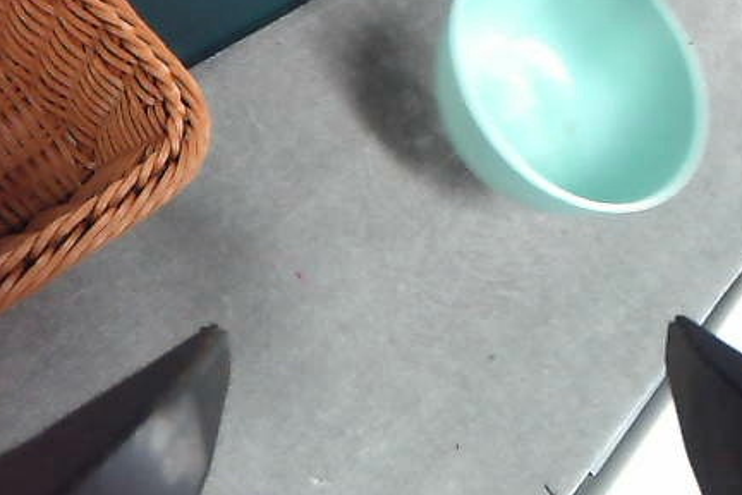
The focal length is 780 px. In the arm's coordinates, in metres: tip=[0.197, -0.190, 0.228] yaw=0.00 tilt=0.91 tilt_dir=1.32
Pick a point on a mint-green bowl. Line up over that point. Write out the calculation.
Mint-green bowl: pixel (572, 98)
Going straight down, the gripper lands at: (290, 492)
Offset right in the picture ≈ 0.117 m
Offset up in the picture ≈ 0.178 m
Picture right, in the arm's axes = (cos(yaw), sin(yaw)) = (cos(0.00), sin(0.00)) = (1.000, 0.000)
Picture up, in the arm's axes = (-sin(yaw), cos(yaw)) = (0.000, 1.000)
Move = offset right × picture right + offset up × picture up = 0.117 × (1.000, 0.000) + 0.178 × (0.000, 1.000) = (0.117, 0.178) m
Target = tip + move = (0.197, -0.190) + (0.117, 0.178) = (0.314, -0.012) m
Distance to move = √(0.117² + 0.178²) = 0.213 m
Already lined up (within 0.02 m)? 0.213 ≥ 0.02, so no
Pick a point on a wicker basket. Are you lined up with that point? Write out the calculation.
Wicker basket: pixel (66, 124)
Going straight down, the gripper lands at: (290, 492)
Offset right in the picture ≈ -0.103 m
Offset up in the picture ≈ 0.129 m
Picture right, in the arm's axes = (cos(yaw), sin(yaw)) = (cos(0.00), sin(0.00)) = (1.000, 0.000)
Picture up, in the arm's axes = (-sin(yaw), cos(yaw)) = (0.000, 1.000)
Move = offset right × picture right + offset up × picture up = -0.103 × (1.000, 0.000) + 0.129 × (0.000, 1.000) = (-0.103, 0.129) m
Target = tip + move = (0.197, -0.190) + (-0.103, 0.129) = (0.094, -0.061) m
Distance to move = √((-0.103)² + 0.129²) = 0.165 m
Lined up (within 0.02 m)? 0.165 ≥ 0.02, so no
